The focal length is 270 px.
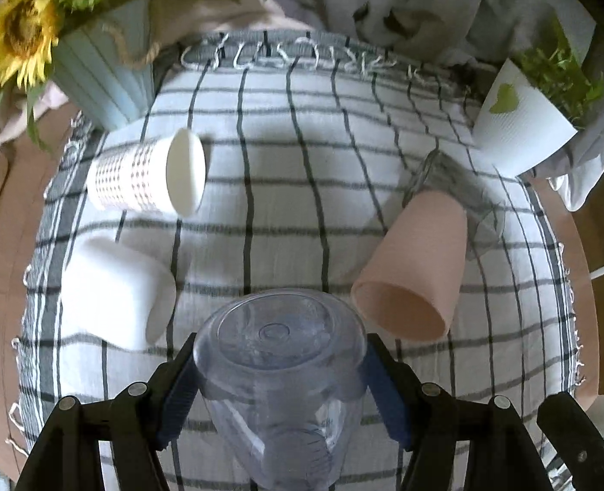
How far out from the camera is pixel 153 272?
142 millimetres

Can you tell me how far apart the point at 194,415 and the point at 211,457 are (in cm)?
3.6

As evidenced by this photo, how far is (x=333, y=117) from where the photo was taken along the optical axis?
28.4 cm

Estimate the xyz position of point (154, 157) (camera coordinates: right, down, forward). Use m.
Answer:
(-0.099, -0.063, 0.156)

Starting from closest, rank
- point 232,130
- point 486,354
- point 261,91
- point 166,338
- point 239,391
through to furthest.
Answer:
point 239,391, point 166,338, point 486,354, point 232,130, point 261,91

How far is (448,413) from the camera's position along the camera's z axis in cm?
6.0

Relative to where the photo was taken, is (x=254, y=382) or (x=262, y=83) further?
(x=262, y=83)

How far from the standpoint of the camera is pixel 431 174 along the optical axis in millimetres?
203

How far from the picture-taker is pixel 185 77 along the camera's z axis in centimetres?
29.7

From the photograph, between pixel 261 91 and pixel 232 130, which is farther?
pixel 261 91

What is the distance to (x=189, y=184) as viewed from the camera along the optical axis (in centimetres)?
20.6

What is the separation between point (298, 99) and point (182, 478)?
1.318 feet

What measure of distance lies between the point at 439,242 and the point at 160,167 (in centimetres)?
19.1

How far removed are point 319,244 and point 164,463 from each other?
0.219 m

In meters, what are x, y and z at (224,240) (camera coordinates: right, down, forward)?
(-0.062, -0.004, 0.207)

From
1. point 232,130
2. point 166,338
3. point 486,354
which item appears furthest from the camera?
point 232,130

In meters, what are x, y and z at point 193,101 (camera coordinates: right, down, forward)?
(-0.129, -0.182, 0.275)

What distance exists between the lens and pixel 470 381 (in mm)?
184

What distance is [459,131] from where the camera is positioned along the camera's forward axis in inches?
12.80

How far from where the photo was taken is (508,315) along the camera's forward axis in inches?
8.50

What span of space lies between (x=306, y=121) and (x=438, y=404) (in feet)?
0.936

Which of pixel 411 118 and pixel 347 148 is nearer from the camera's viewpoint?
pixel 347 148

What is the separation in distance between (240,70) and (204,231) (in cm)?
26.1
